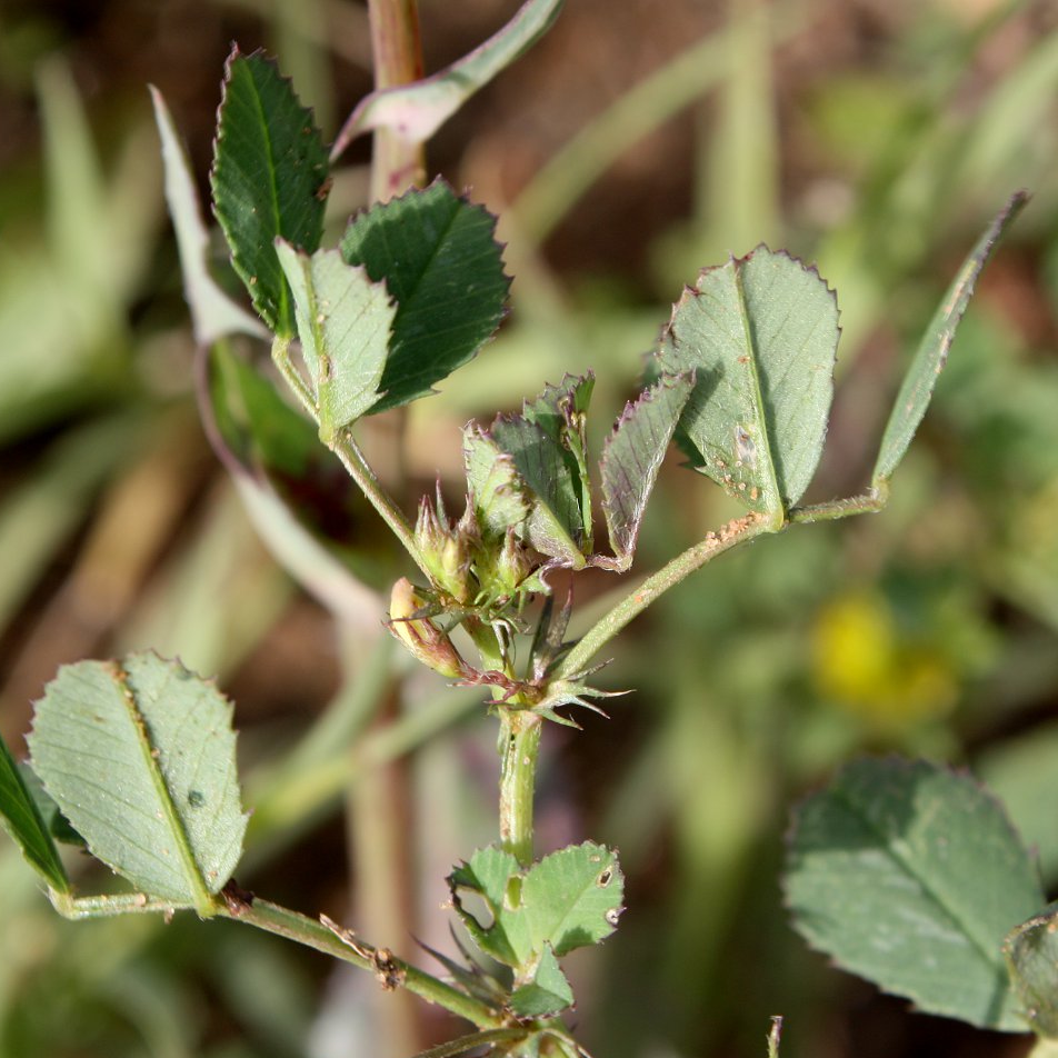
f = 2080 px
### What depth does the camera see the hairy stem at (704, 557) at? Use cm. No need to be exact. Reply in plain English.
Close to 11 cm.

### depth of pixel (156, 900)
Use cm. No need to be exact. Reply in plain English.
12 cm, roughly.

### How far away does the unopened flower bud at (422, 634) sit from the point where this was shot? Use cm. No need to be exact. Reply in plain English.
Around 11 cm.

### What depth would a depth sensor at the camera report for the light green leaflet at (757, 373)? Use cm. No need to be exact. Reply in plain English.
Roughly 12 cm.

### Checking: how far is pixel (270, 206) from my camera right now? Use cm. No need to be exact. Reply in plain English.
12 cm.

